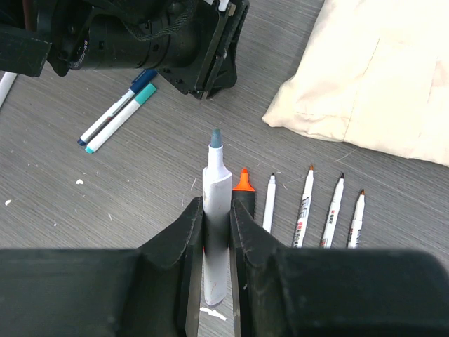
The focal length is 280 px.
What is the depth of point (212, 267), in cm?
13.8
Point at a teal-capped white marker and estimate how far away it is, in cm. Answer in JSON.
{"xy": [149, 90], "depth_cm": 36.1}
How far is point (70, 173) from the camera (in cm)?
36.5
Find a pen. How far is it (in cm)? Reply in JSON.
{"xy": [147, 75], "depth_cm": 36.3}
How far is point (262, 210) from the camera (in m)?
0.324
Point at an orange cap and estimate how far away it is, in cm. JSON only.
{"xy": [243, 185], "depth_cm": 31.8}
